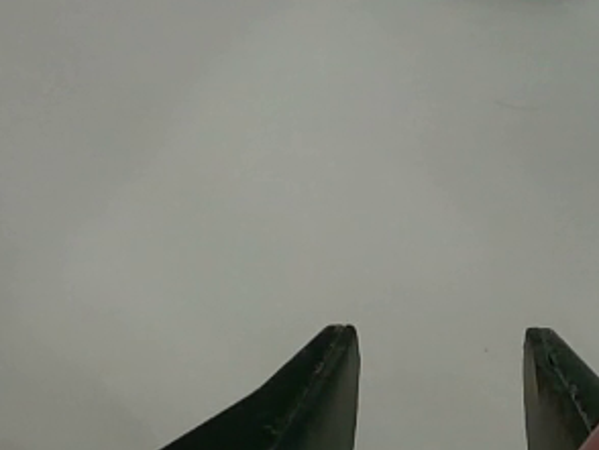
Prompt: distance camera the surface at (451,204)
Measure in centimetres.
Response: 47.6 centimetres

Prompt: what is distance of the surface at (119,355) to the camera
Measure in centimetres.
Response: 49.1 centimetres

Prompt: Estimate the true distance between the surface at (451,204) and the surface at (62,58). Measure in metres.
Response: 0.310 metres

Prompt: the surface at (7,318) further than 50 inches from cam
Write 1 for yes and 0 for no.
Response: 0

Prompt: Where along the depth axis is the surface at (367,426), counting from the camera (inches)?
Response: 17.0 inches

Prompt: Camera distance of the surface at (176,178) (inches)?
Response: 21.2 inches

